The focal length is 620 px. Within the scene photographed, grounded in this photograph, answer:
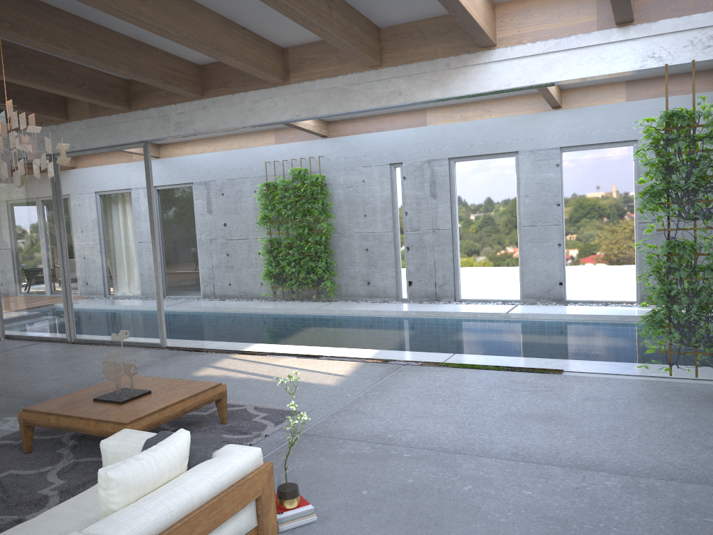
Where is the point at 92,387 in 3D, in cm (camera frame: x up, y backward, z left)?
(-99, -507, 216)

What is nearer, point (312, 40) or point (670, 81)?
point (312, 40)

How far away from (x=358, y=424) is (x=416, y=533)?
1.71 metres

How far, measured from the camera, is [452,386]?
5709 mm

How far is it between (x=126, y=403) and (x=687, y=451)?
3874 mm

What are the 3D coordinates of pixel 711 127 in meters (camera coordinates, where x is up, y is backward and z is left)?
(1.16, -5.14, -2.95)

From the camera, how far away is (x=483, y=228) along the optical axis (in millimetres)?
10456

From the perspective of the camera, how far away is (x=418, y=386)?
19.0 ft

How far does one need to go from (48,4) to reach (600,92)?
760cm

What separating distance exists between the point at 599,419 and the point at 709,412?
84 centimetres

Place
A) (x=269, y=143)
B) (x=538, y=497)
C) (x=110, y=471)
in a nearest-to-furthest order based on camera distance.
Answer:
(x=110, y=471) < (x=538, y=497) < (x=269, y=143)

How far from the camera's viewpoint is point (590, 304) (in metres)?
9.63

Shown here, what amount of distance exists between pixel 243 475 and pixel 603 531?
180 centimetres

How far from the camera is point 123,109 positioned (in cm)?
791

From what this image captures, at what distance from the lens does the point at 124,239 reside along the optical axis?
843 centimetres

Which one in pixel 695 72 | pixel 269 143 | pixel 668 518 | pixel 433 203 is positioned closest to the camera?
pixel 668 518

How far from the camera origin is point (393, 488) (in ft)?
12.1

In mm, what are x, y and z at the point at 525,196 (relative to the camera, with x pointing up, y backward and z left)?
(1158, -10021, -2740)

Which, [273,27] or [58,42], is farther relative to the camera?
[273,27]

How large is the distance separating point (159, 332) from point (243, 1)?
4572 millimetres

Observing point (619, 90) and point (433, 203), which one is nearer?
point (619, 90)

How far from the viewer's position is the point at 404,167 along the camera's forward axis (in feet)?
35.7

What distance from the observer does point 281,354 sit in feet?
24.5
